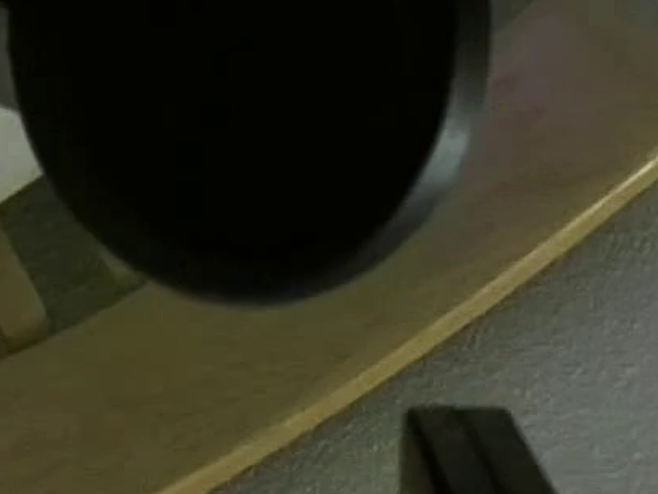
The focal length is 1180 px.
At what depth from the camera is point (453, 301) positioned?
0.566 metres

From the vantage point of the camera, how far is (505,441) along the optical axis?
0.155m

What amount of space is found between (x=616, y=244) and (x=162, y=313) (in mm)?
231

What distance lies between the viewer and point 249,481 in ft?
1.878

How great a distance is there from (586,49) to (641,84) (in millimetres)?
33

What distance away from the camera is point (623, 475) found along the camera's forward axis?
1.835 feet

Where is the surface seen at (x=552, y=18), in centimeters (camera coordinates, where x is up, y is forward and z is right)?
(11.2, 60.9, 11.0)

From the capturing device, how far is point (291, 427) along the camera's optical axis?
1.827ft

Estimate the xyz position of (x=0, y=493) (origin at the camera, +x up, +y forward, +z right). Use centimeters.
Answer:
(-11.8, 55.2, -15.8)

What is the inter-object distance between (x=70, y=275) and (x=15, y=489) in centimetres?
11.8

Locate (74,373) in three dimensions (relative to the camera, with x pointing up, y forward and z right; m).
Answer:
(-0.063, 0.574, -0.126)

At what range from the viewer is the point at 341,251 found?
0.623 ft

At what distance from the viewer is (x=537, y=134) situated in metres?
0.590

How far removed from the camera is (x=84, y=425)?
563 millimetres

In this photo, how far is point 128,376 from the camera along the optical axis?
57.2cm
